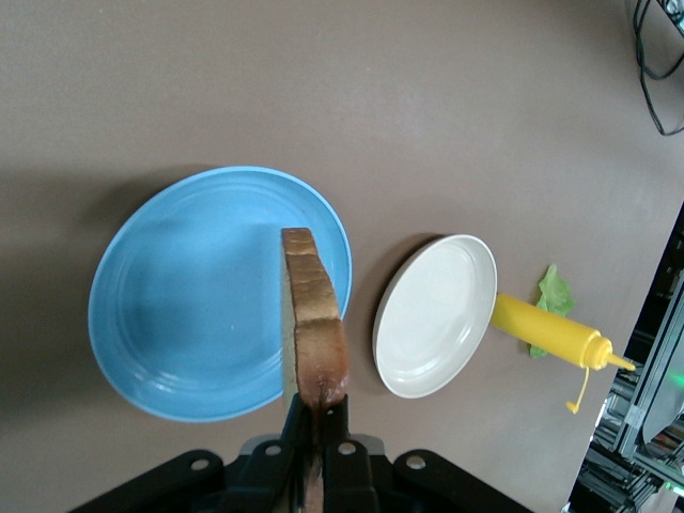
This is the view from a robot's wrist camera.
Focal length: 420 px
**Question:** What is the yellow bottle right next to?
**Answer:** The white plate and a green leaf

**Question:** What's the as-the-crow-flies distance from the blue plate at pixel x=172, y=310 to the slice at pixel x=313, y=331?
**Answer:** 18.8cm

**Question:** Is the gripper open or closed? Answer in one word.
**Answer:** Closed

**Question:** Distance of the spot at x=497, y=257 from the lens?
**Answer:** 56.7cm

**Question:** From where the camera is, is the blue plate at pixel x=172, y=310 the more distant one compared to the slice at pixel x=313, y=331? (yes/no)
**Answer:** Yes

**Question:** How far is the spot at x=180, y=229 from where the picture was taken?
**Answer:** 28.9cm

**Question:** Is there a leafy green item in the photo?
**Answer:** Yes, there is a green leaf on the table.

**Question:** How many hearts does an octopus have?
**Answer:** An octopus has three hearts.

